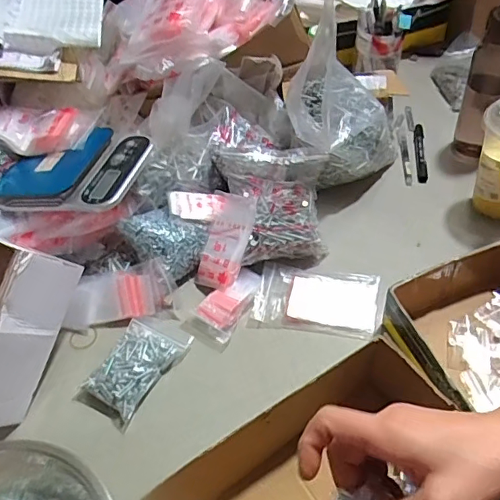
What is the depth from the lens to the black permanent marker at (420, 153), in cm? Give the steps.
Edge pixels: (417, 124), (423, 183)
Physical size parallel to the image plane ≈ 10.0 cm
Size in pixels = √((423 − 417)² + (183 − 124)²) = 59 px
Focal length ≈ 500 px
Distance = focal length × physical size ÷ size in pixels = 500 × 10.0 ÷ 59 = 84.7 cm
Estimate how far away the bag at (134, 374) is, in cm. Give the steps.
Edge pixels: (174, 320), (101, 413)
Physical size parallel to the image plane ≈ 14.2 cm
Size in pixels = √((174 − 101)² + (413 − 320)²) = 118 px
Distance = focal length × physical size ÷ size in pixels = 500 × 14.2 ÷ 118 = 60.2 cm
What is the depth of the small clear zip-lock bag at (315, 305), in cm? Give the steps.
Edge pixels: (256, 293), (382, 310)
Physical size parallel to the image plane ≈ 16.4 cm
Size in pixels = √((382 − 256)² + (310 − 293)²) = 127 px
Distance = focal length × physical size ÷ size in pixels = 500 × 16.4 ÷ 127 = 64.6 cm
